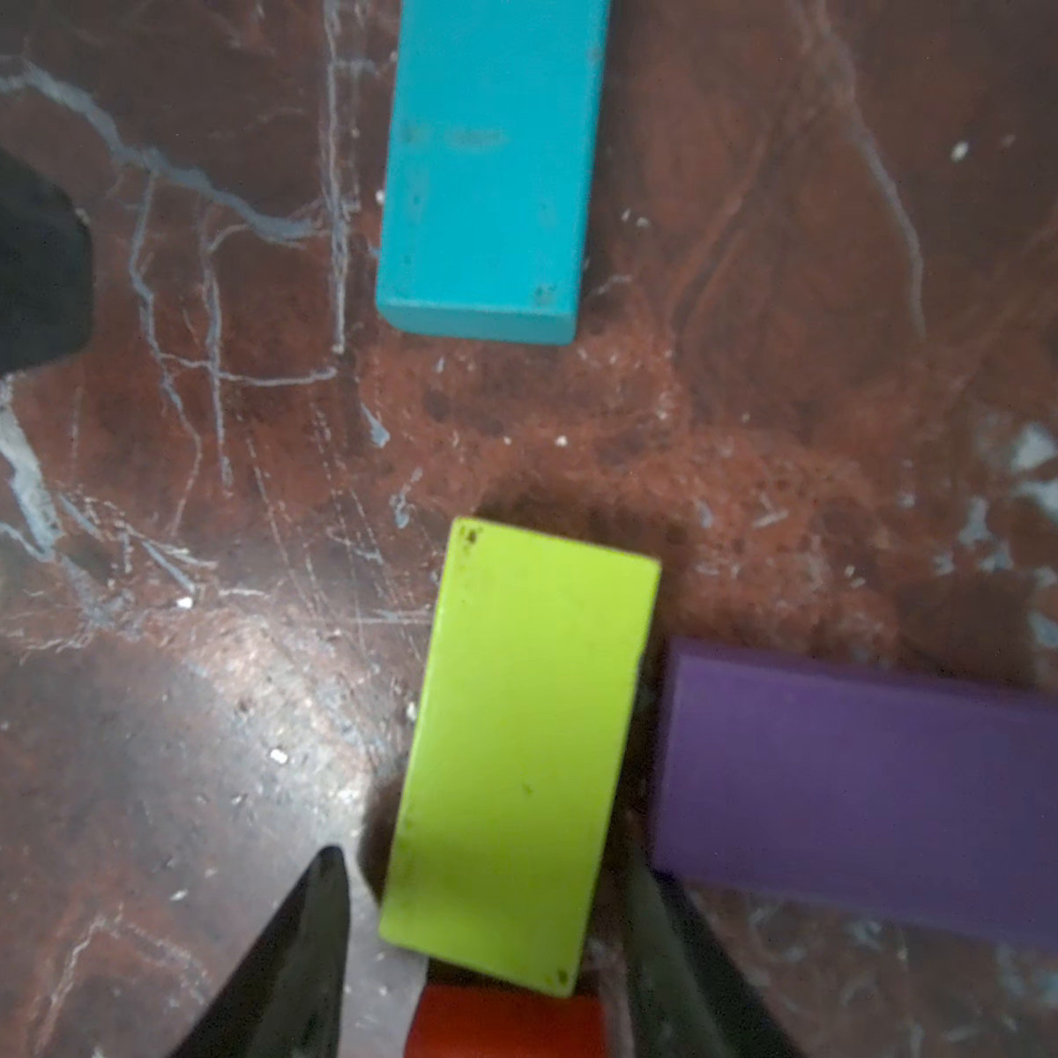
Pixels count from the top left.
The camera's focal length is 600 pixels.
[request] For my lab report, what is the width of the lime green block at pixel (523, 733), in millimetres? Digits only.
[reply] 29
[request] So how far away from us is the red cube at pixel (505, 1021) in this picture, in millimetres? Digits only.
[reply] 92
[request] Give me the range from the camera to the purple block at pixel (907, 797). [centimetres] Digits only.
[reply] 7.8
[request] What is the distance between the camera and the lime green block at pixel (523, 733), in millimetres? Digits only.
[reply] 84
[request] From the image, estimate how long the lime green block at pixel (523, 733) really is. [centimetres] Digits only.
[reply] 6.0
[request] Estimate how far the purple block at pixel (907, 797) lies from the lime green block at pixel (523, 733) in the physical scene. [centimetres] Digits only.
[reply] 5.1
